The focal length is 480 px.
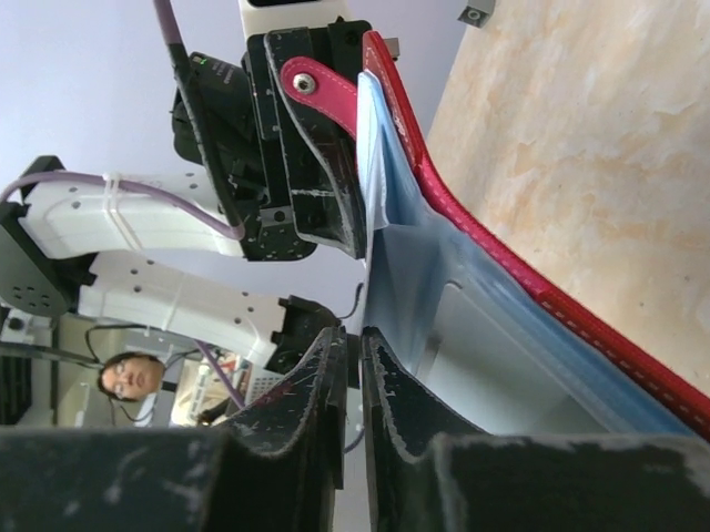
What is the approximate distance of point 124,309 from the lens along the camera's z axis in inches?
18.76

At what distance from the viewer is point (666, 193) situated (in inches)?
8.80

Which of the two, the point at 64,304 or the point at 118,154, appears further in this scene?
the point at 118,154

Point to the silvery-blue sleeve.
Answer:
(415, 255)

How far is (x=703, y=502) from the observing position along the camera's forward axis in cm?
3.0

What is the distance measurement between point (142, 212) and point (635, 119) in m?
0.347

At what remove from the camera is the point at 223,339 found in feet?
1.664

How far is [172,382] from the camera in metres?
0.896

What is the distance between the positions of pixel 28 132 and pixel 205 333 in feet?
1.566

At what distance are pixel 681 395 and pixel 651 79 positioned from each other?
23.3cm

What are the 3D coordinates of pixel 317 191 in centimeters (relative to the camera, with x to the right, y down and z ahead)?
(-1.9, -3.8, 24.6)

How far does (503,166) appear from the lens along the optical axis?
1.353ft

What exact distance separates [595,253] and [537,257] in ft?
0.195

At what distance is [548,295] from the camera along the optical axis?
98mm

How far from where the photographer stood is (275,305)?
1.744 feet

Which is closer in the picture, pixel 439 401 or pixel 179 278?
pixel 439 401

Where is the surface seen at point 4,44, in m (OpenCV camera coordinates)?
(-0.480, -0.303, 0.662)

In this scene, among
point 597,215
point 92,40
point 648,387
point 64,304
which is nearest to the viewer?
point 648,387
